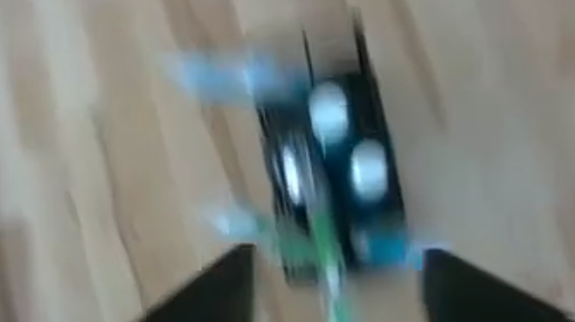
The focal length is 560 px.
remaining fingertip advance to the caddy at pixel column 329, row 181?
Roughly 24.2 centimetres.
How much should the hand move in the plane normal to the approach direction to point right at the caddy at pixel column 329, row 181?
Right 1.5 centimetres, down 7.4 centimetres.
